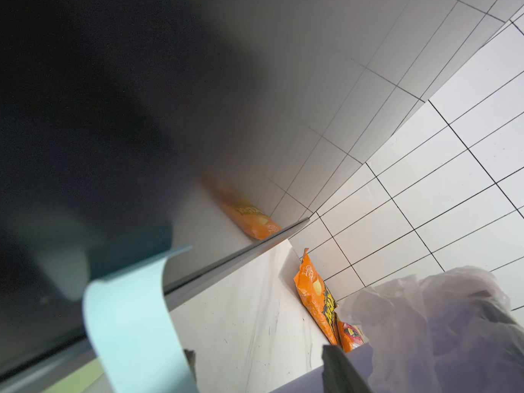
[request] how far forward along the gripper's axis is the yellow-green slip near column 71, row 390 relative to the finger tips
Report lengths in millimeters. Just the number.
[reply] 61
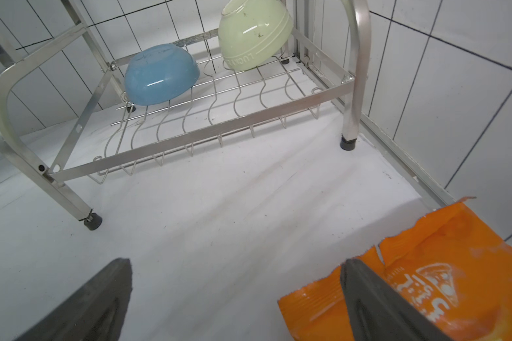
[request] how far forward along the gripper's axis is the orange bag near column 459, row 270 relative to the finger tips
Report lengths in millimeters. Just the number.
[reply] 30
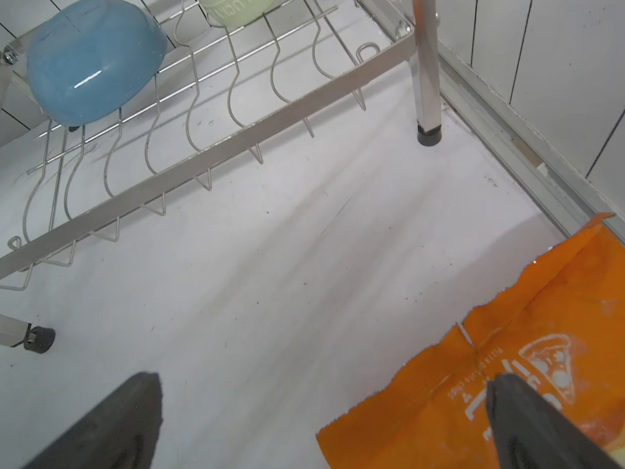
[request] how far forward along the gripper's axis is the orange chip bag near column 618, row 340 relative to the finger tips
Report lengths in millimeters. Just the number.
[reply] 37
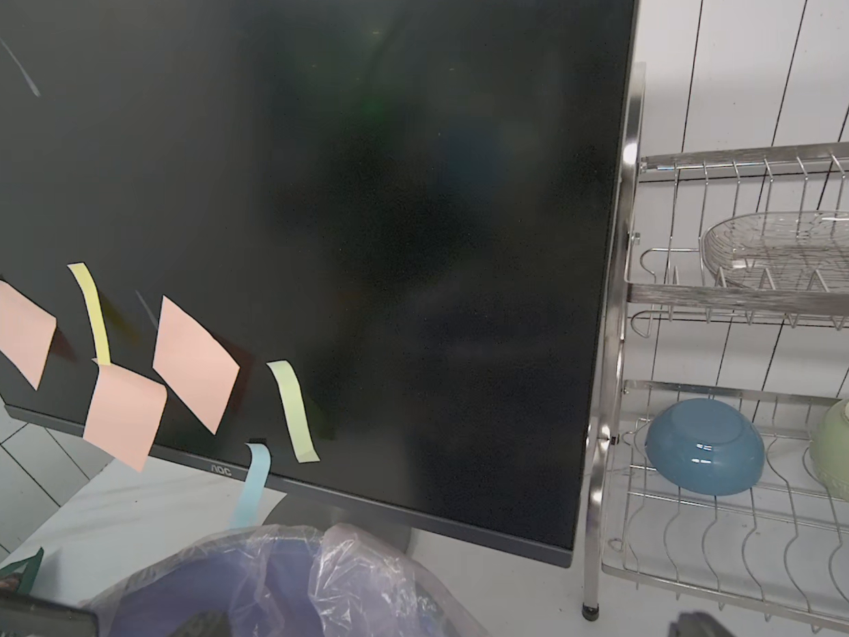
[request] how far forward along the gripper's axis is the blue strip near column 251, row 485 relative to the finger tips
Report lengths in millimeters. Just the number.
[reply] 226
